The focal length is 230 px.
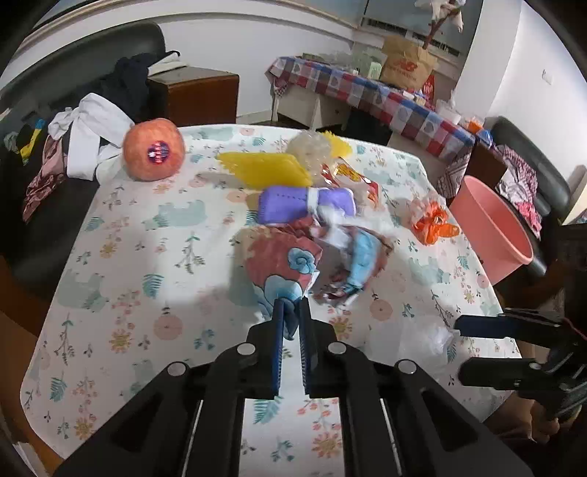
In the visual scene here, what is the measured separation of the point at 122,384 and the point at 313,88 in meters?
1.496

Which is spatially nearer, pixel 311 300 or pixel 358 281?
pixel 358 281

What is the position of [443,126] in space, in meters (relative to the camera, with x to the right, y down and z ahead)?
(0.713, -0.577, 0.761)

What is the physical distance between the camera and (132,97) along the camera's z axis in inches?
15.00

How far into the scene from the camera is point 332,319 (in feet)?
0.557

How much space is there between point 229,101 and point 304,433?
1.961 ft

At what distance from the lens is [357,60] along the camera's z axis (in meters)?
1.033

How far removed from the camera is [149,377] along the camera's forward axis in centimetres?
11.4

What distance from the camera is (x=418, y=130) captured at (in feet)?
2.840

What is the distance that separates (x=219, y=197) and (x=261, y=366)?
0.644 feet

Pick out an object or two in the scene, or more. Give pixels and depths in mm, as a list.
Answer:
- flowered tablecloth (128, 257): 167 mm
- purple sticker (153, 149): 190 mm

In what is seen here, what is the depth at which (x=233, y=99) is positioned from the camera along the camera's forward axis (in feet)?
1.458

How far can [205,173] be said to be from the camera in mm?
252

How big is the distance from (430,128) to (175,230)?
1142 millimetres

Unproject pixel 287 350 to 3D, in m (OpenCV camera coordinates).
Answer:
(-0.003, 0.071, 0.149)

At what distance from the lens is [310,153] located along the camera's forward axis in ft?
0.626

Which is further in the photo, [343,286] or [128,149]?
[128,149]

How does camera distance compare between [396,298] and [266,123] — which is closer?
[396,298]
